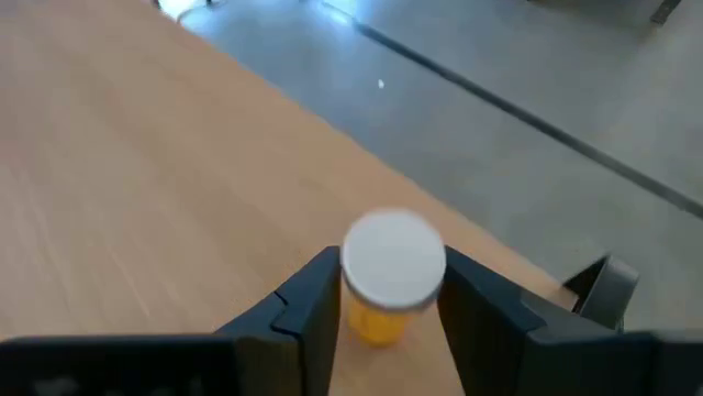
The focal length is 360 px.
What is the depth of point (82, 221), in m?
0.157
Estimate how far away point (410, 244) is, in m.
0.089
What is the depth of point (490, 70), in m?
1.723
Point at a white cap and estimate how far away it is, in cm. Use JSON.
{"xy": [393, 262], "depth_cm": 8.6}
